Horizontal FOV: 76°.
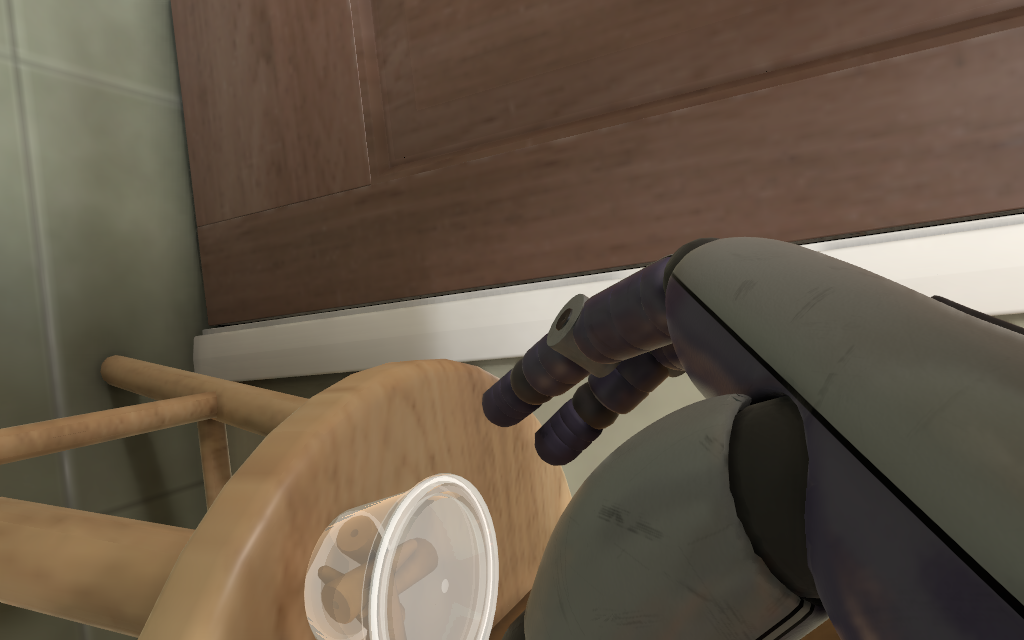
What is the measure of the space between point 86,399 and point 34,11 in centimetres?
34.4

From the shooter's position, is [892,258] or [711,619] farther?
[892,258]

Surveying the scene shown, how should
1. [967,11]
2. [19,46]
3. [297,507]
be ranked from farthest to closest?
[19,46] → [967,11] → [297,507]

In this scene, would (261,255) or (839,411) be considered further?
(261,255)

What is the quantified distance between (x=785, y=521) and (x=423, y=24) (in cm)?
56.9

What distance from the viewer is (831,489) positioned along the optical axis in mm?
67

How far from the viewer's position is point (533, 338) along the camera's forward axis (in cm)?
50.8

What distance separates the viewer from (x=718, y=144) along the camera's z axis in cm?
45.6

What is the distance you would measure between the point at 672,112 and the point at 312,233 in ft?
1.137

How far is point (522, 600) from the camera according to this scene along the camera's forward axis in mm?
316

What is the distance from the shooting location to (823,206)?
16.88 inches

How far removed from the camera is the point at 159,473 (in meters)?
0.635

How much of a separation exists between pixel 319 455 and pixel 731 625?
15.7 cm

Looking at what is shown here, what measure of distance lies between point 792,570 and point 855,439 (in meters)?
0.019

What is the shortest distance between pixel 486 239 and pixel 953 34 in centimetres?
33.8

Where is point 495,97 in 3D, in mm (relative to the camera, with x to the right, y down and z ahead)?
(-13, -182, 536)

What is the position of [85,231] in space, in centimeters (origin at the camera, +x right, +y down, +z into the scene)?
(-38.7, -8.0, 59.5)

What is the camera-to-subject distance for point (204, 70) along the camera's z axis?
674 millimetres

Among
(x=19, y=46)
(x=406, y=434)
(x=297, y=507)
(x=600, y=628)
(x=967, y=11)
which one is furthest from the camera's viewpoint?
(x=19, y=46)

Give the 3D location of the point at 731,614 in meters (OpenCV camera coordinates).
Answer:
(0.026, 0.035, 0.077)

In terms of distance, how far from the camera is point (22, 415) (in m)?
0.535

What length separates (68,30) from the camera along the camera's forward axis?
600 millimetres

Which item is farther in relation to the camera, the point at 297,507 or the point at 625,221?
the point at 625,221
